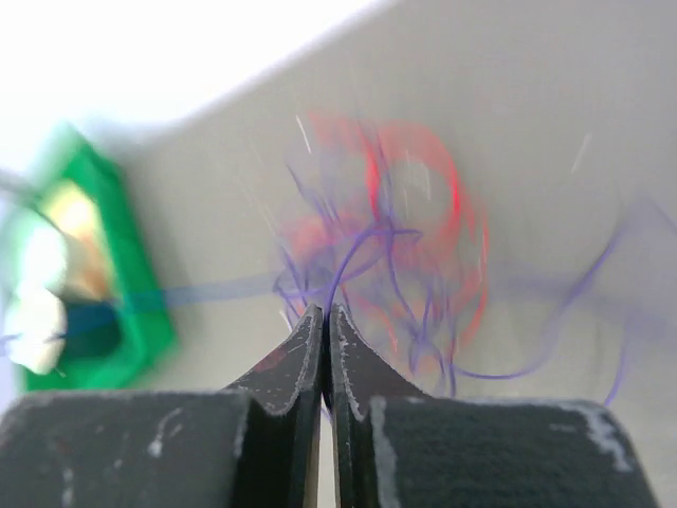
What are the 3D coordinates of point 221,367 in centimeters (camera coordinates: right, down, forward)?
(-12.8, 12.0, 45.2)

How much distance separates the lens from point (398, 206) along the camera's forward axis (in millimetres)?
372

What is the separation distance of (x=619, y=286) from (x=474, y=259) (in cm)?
9.7

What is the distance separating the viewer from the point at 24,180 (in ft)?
2.396

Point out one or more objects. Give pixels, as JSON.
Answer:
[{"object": "purple strand", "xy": [354, 249]}]

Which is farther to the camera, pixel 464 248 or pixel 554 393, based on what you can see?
pixel 464 248

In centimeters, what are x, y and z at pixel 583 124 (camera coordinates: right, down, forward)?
(18.0, -9.8, 30.1)

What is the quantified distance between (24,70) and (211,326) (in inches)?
15.21

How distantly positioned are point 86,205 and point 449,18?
536 millimetres

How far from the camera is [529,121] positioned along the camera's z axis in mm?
323

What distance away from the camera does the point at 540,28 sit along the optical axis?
33.4 cm

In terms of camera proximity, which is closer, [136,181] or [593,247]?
[593,247]

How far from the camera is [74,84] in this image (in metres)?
0.524

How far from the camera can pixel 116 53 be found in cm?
48.5

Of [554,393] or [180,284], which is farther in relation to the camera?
[180,284]

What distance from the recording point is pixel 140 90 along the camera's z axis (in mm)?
546

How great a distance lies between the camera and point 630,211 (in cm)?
27.3
